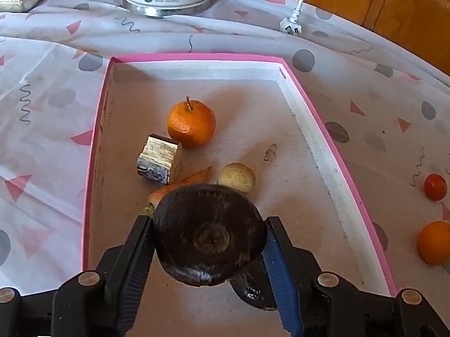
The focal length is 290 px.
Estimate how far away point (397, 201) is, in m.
0.24
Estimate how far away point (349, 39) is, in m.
0.44
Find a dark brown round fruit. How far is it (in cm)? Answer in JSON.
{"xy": [209, 243], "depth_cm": 10.3}
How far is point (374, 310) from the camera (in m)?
0.06
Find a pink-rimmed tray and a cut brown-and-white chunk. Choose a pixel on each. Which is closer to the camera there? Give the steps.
Pink-rimmed tray: pixel (328, 146), depth ~ 23.3 cm
Cut brown-and-white chunk: pixel (160, 159), depth ~ 19.8 cm
Comparison: 19.8 < 23.3
Answer: cut brown-and-white chunk
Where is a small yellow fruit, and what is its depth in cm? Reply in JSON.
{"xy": [236, 177], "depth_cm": 20.3}
